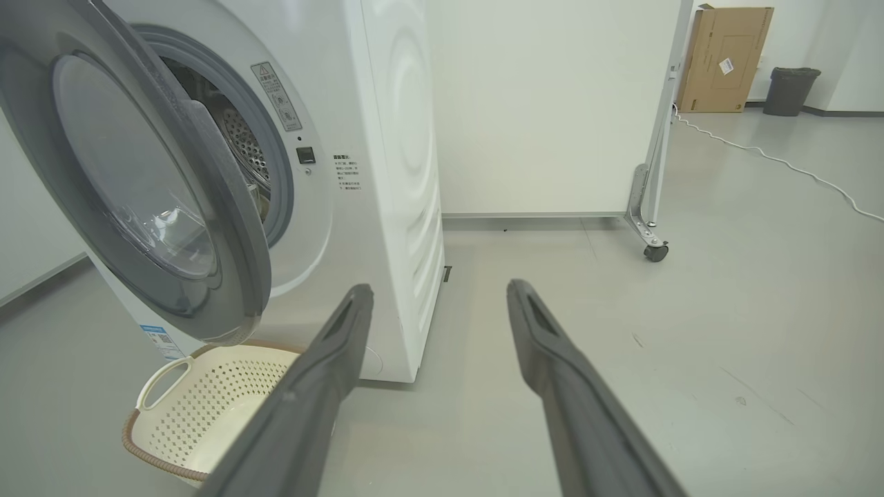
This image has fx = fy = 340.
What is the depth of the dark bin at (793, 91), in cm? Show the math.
Real span ≈ 26.2 cm
Endpoints: (769, 86), (807, 95)
Span in pixels = sqrt((807 - 769)^2 + (95 - 86)^2) = 39 px
Depth = focal length * real span / span in pixels = 340 * 26.2 / 39 = 228.4 cm
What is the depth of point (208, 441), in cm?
60.8
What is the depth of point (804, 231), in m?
1.04
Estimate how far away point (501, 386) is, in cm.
66.0
